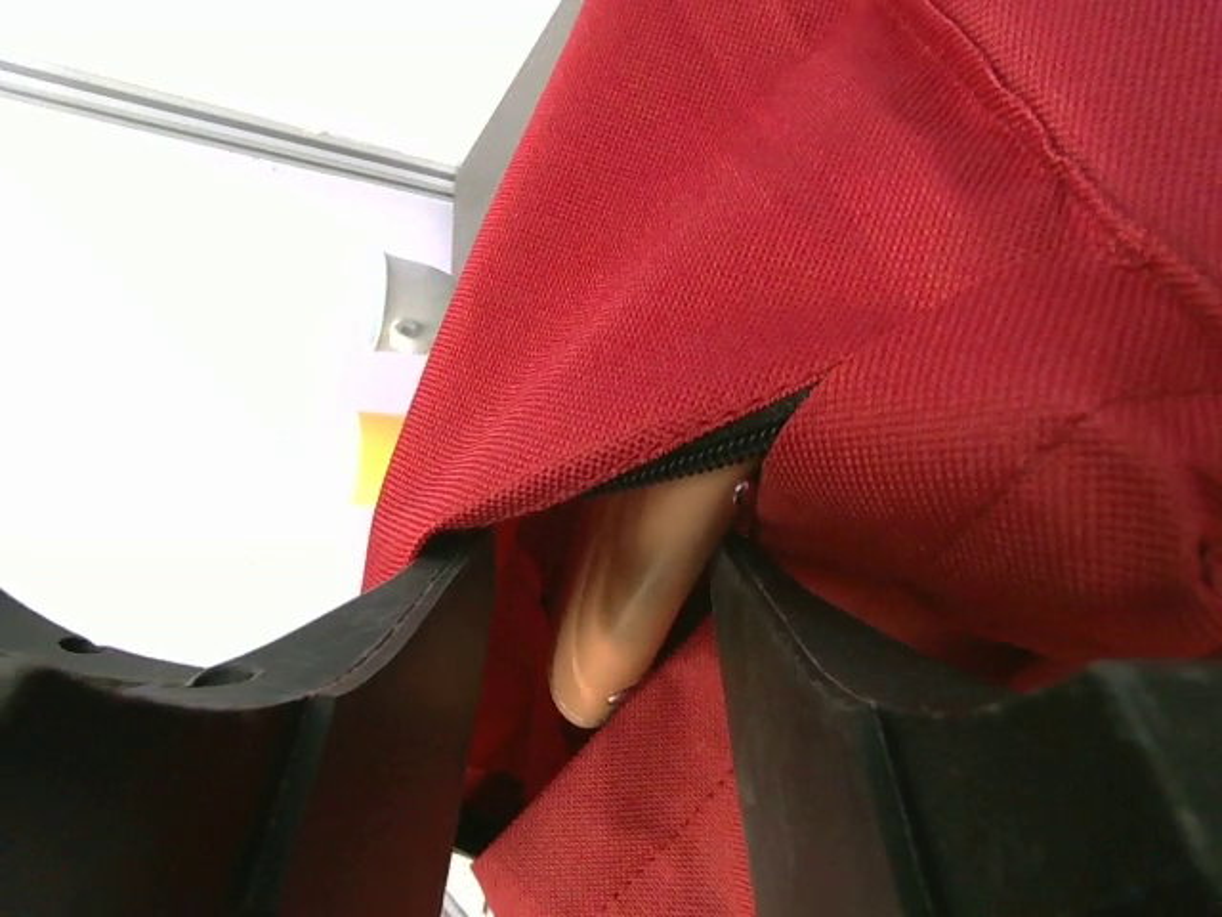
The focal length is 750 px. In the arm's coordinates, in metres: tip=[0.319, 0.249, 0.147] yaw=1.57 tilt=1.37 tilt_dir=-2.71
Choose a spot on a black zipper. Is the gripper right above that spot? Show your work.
Black zipper: pixel (745, 440)
Going straight down, the gripper lands at: (599, 548)
Gap right in the image ≈ 0.042 m
Gap up in the image ≈ 0.013 m
Image right, in the arm's axes = (cos(yaw), sin(yaw)) = (cos(1.57), sin(1.57)) = (0.001, 1.000)
Image up, in the arm's axes = (-sin(yaw), cos(yaw)) = (-1.000, 0.001)
Move = gap right × image right + gap up × image up = 0.042 × (0.001, 1.000) + 0.013 × (-1.000, 0.001) = (-0.013, 0.042) m
Goal = tip + move = (0.319, 0.249) + (-0.013, 0.042) = (0.306, 0.291) m
Length of the move = √((-0.013)² + 0.042²) = 0.044 m
Lined up (within 0.02 m)? 0.044 ≥ 0.02, so no
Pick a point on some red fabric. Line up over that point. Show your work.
Red fabric: pixel (940, 214)
Going straight down, the gripper lands at: (599, 548)
Gap right in the image ≈ 0.065 m
Gap up in the image ≈ 0.046 m
Image right, in the arm's axes = (cos(yaw), sin(yaw)) = (cos(1.57), sin(1.57)) = (0.001, 1.000)
Image up, in the arm's axes = (-sin(yaw), cos(yaw)) = (-1.000, 0.001)
Move = gap right × image right + gap up × image up = 0.065 × (0.001, 1.000) + 0.046 × (-1.000, 0.001) = (-0.046, 0.065) m
Goal = tip + move = (0.319, 0.249) + (-0.046, 0.065) = (0.273, 0.314) m
Length of the move = √((-0.046)² + 0.065²) = 0.080 m
Lined up to begin with (within 0.02 m)? 0.080 ≥ 0.02, so no
